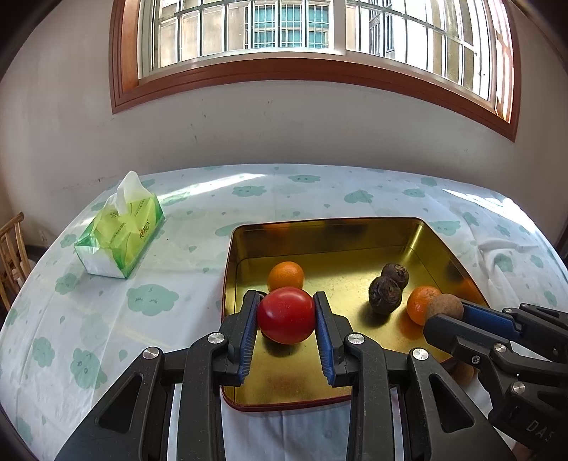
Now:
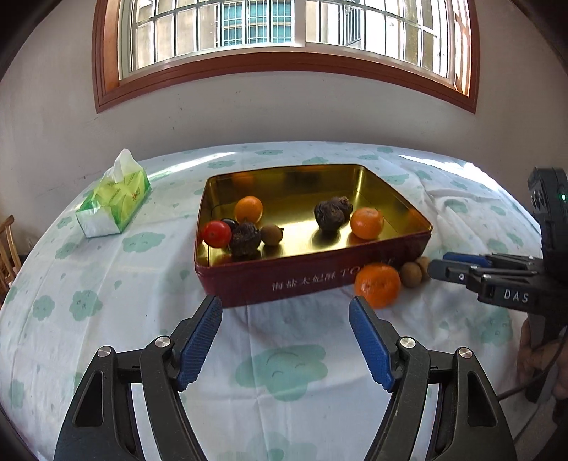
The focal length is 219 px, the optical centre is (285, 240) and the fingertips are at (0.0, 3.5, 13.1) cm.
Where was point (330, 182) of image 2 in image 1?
[379, 236]
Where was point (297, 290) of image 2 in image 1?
[343, 398]
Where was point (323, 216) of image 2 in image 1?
[380, 299]
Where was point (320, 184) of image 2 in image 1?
[367, 237]
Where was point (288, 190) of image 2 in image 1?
[329, 242]
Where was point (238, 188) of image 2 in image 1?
[270, 238]
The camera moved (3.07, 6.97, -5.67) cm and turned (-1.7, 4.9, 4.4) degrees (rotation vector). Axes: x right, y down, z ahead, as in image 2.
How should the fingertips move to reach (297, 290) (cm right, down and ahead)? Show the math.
Match in image 1: (343, 398)
Lens distortion: too large to triangulate
Depth ≈ 18.6 cm
Right of the camera = (x - centre x) · depth / focal length = (297 - 285) · 18.6 / 219 = 1.0 cm
Down from the camera = (y - centre y) · depth / focal length = (290 - 240) · 18.6 / 219 = 4.2 cm
Offset = (right, down, depth) - fingertips = (1.0, 4.2, 18.6) - (0.0, 3.5, 13.1) = (1.0, 0.7, 5.5) cm
Is that point where the fingertips would close? no
